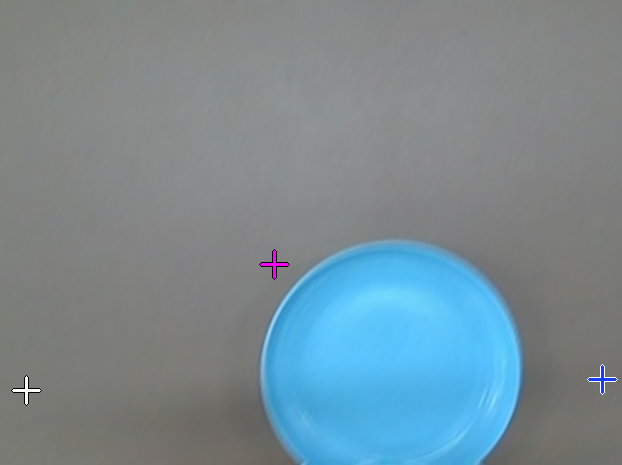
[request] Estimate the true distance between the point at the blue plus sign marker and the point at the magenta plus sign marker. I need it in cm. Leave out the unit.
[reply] 27.6
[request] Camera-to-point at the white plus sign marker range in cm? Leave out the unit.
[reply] 56.6
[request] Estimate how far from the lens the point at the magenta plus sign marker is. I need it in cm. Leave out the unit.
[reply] 55.9
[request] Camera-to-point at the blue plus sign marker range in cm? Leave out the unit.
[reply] 55.0
